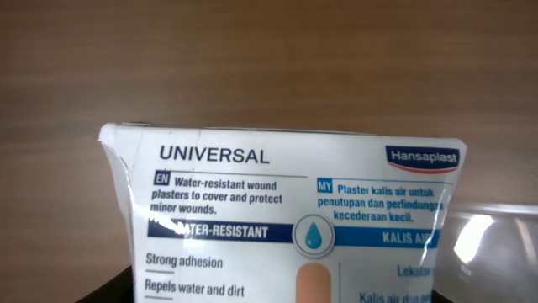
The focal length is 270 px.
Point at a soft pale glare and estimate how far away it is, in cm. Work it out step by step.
Position in the image: (467, 243)
Endpoints: (460, 258), (483, 214)
Apparent span = sqrt((483 - 460)^2 + (258 - 214)^2) = 50 px
True span: about 5.0 cm
Depth = focal length * true span / apparent span = 270 * 5.0 / 50 = 27.0 cm
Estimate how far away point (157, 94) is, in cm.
27.9
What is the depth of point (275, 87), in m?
0.285
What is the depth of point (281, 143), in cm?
6.2
